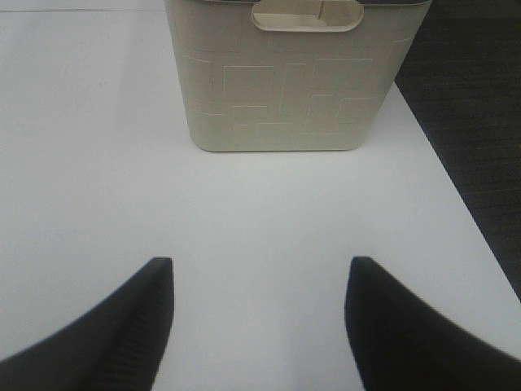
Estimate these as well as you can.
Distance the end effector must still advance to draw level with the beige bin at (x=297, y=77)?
25.3 cm from the fingertips.
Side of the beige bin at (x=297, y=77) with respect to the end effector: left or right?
Right, as far as I can tell.
